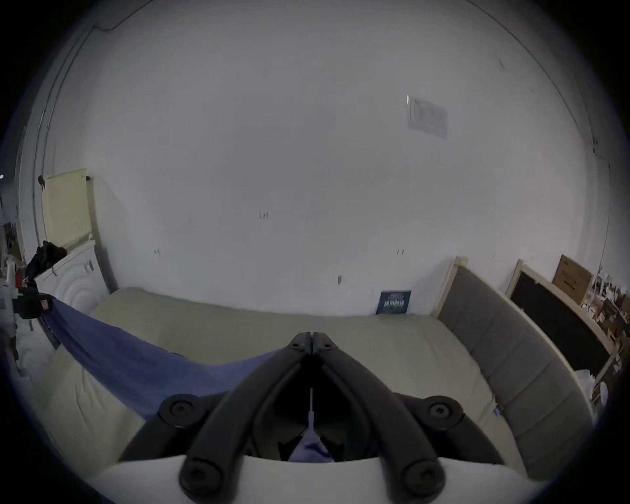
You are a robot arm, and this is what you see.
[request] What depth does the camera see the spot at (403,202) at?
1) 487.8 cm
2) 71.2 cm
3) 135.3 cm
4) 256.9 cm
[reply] 2
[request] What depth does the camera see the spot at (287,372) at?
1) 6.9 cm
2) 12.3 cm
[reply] 1
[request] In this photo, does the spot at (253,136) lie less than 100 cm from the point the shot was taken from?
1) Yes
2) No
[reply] 1
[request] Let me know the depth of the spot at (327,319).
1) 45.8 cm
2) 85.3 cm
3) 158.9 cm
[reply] 2
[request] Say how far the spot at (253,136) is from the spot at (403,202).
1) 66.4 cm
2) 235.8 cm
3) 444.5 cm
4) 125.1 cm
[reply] 1
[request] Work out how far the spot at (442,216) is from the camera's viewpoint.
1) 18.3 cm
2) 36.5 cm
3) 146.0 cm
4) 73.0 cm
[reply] 4
